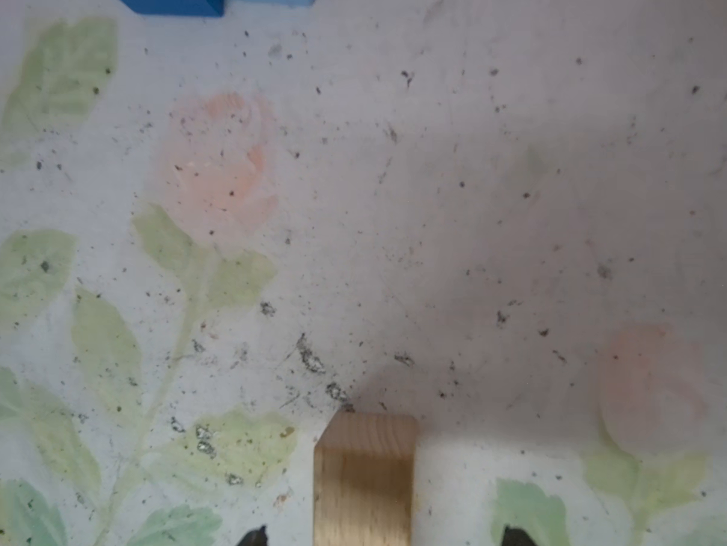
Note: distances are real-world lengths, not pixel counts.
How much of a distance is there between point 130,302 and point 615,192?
169 mm

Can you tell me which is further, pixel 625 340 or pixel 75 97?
pixel 75 97

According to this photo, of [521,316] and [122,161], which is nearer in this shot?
[521,316]

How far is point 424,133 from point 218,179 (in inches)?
2.79

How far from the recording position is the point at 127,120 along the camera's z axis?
0.492 ft

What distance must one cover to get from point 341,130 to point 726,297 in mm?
131

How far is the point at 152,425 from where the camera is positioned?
0.153 m

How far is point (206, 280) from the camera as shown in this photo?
5.80 inches

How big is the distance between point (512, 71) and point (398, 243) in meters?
0.060

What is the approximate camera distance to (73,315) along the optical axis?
156mm

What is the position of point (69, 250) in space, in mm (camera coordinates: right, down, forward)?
(-107, -7, 156)

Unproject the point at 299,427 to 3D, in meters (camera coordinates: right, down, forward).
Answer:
(-0.023, 0.053, 0.144)

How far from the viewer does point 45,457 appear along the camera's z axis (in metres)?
0.161

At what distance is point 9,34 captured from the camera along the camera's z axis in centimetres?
15.6

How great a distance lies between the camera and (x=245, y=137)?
0.143 meters

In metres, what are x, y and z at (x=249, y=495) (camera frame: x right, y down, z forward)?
(-0.043, 0.079, 0.148)

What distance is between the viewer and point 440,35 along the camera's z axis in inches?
5.20

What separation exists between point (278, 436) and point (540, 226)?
4.47 inches

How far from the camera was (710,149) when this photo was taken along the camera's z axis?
0.393 ft

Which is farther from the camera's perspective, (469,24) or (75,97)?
(75,97)

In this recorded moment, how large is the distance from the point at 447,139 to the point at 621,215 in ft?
0.193
